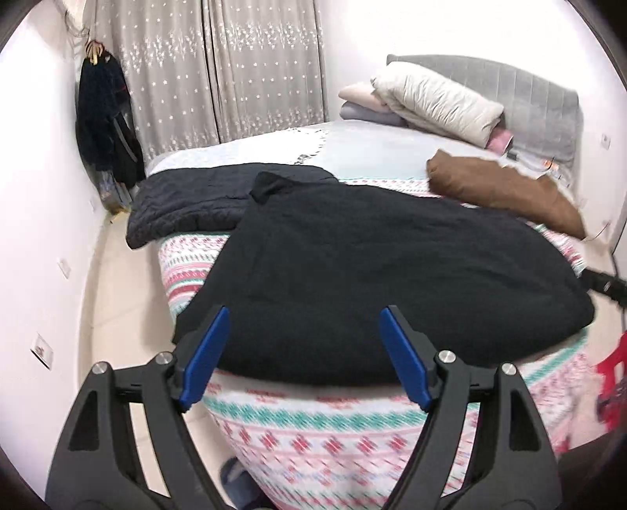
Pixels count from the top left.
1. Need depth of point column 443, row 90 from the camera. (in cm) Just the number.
107.7
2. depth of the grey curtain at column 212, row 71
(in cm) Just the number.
173.8
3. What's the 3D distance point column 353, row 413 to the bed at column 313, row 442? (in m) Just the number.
0.044
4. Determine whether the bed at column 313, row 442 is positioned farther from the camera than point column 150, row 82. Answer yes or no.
No
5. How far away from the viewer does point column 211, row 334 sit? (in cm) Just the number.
9.2
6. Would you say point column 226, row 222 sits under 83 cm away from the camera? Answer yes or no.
Yes
